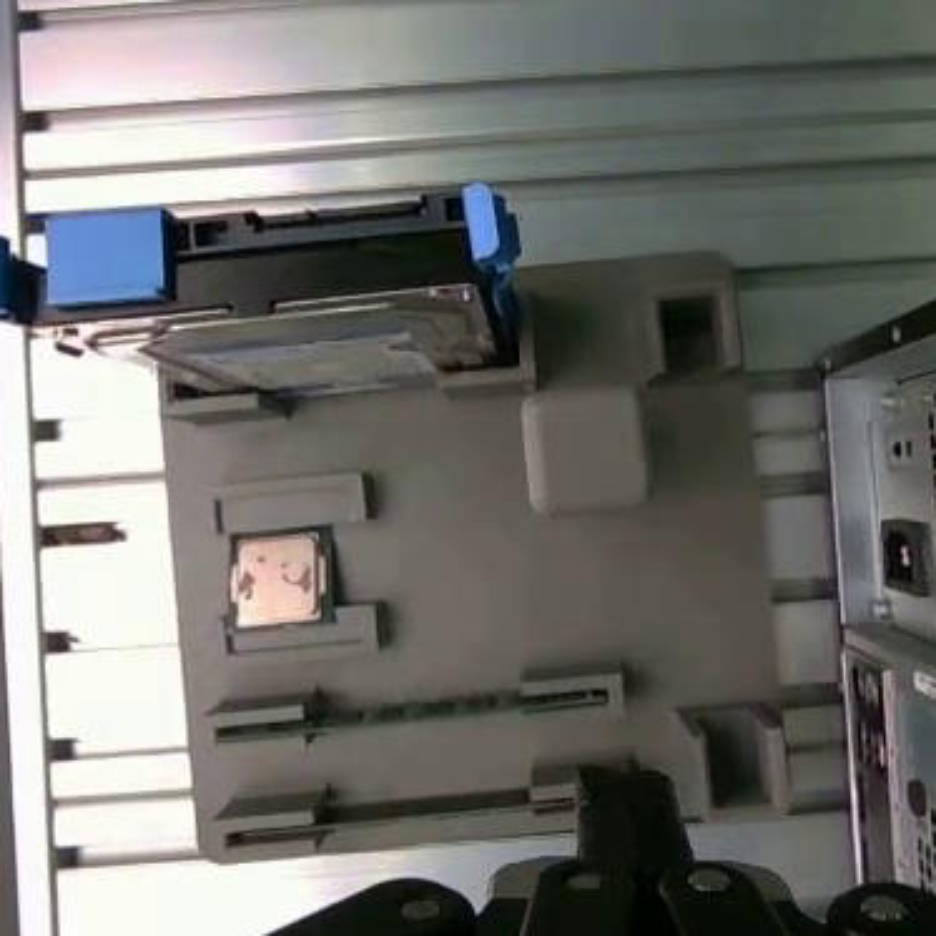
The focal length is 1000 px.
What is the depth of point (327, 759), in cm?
36.2
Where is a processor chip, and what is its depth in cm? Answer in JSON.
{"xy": [277, 570], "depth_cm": 35.5}
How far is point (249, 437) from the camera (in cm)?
36.5
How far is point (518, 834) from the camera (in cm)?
35.9
